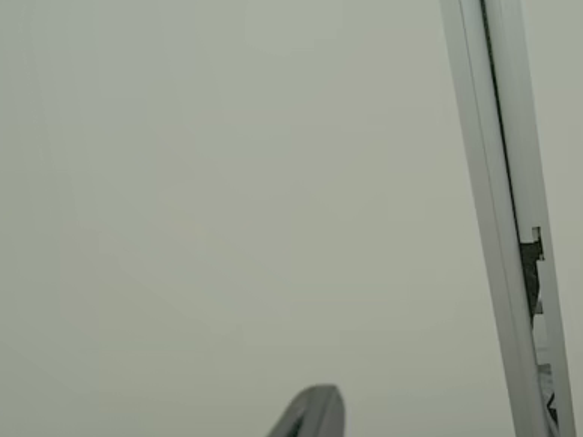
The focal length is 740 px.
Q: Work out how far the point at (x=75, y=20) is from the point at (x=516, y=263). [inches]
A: 20 inches.
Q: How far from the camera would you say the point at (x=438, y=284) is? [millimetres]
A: 742 millimetres.
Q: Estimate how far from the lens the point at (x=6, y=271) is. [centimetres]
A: 92 centimetres.
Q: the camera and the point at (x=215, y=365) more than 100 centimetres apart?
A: No.
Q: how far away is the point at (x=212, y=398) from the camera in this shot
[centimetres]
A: 86 centimetres.
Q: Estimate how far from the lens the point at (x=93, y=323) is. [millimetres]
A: 894 millimetres.
